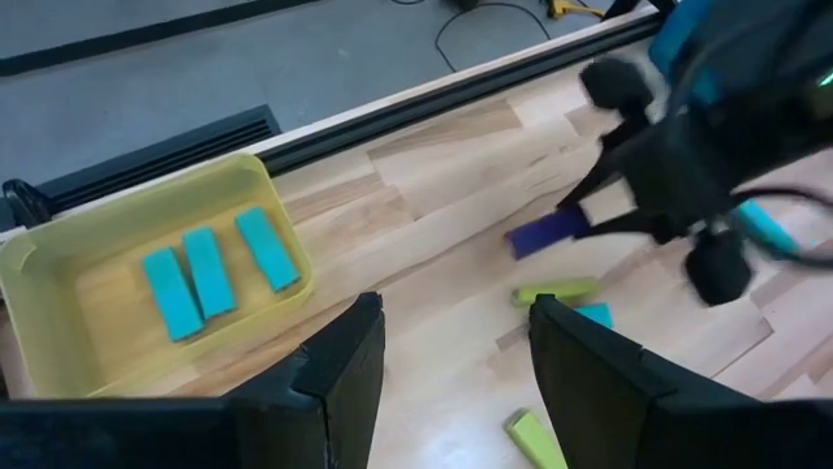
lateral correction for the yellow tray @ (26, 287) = Left
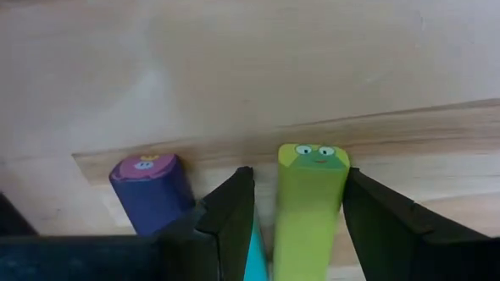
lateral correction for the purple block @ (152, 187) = Left
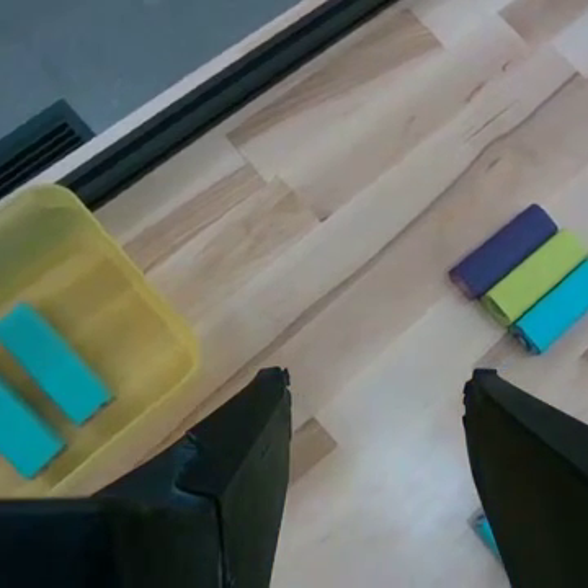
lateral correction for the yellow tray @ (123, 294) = Left
